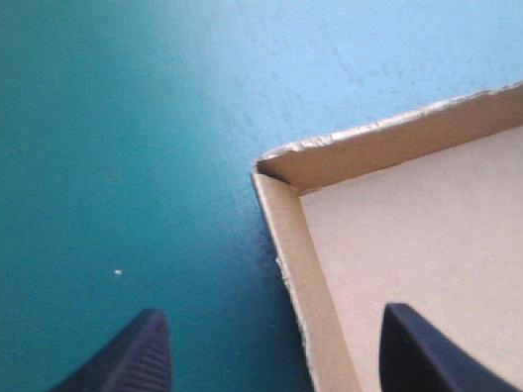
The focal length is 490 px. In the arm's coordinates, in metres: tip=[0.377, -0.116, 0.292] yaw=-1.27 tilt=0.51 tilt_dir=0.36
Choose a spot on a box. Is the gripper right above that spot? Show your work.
Box: at (447, 208)
Going straight down, the gripper lands at: (285, 303)
Error right in the picture ~ 0.107 m
Error up in the picture ~ 0.059 m
Picture right, in the arm's axes = (cos(yaw), sin(yaw)) = (cos(-1.27), sin(-1.27)) = (0.296, -0.955)
Picture up, in the arm's axes = (-sin(yaw), cos(yaw)) = (0.955, 0.296)
Move = error right * picture right + error up * picture up = 0.107 * (0.296, -0.955) + 0.059 * (0.955, 0.296) = (0.088, -0.085) m
Goal = tip + move = (0.377, -0.116) + (0.088, -0.085) = (0.465, -0.201) m
Length of the move = sqrt(0.088**2 + (-0.085)**2) = 0.122 m
Lined up (within 0.02 m)? 0.122 >= 0.02, so no
